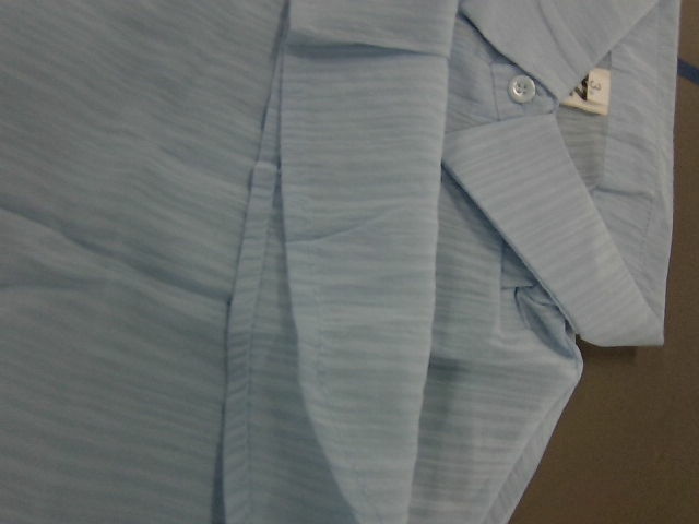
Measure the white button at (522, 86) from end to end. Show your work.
Real size ≈ 1.3 cm
Endpoints: (522, 75), (522, 103)
Size in pixels = 103 - 75 = 28 px
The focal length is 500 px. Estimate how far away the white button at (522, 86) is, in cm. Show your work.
Distance from the camera = focal length × real size / size in pixels = 500 × 1.3 / 28 = 23.2 cm
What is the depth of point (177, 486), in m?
0.150
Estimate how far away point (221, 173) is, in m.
0.171
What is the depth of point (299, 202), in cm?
17.5
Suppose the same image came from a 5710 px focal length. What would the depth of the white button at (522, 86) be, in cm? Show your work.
Distance from the camera = focal length × real size / size in pixels = 5710 × 1.3 / 28 = 265.1 cm
